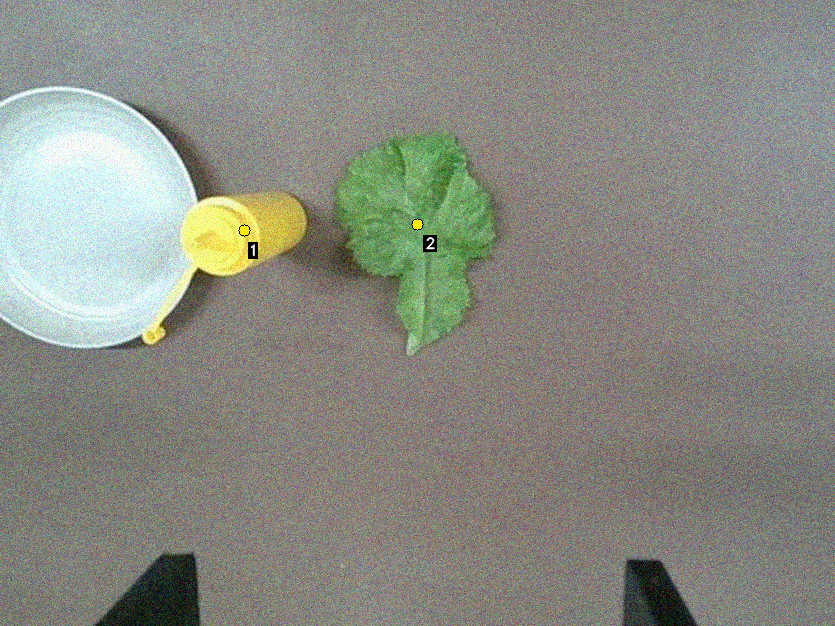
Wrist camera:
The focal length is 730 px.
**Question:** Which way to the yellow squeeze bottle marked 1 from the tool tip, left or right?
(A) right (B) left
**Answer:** B

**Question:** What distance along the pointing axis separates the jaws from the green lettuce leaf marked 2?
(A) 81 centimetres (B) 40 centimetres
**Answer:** B

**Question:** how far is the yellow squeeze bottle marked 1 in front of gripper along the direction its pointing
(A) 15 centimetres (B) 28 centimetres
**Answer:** B

